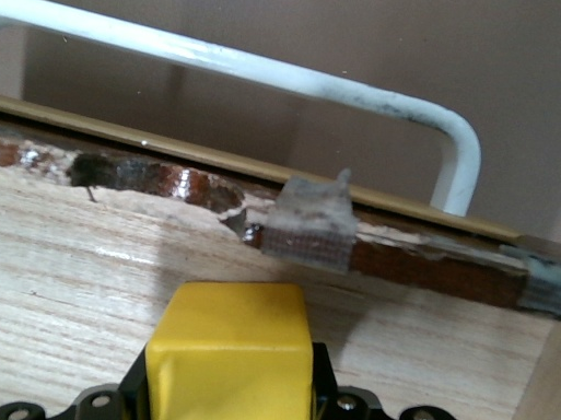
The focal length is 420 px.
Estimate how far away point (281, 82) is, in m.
0.123
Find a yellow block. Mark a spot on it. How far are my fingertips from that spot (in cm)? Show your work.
Where the fingertips would meet: at (238, 365), depth ~ 16.4 cm
Yellow block: at (231, 346), depth ~ 12.8 cm
Forward = object depth - fingertip depth = 12.8 - 16.4 = -3.6 cm
Right of the fingertips ~ 0.0 cm
Down from the fingertips ~ -1.9 cm
Straight-line distance = sqrt(forward**2 + right**2 + down**2) = sqrt((-3.6)**2 + 0.0**2 + (-1.9)**2) = 4.1 cm
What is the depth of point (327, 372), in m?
0.133
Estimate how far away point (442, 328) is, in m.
0.173
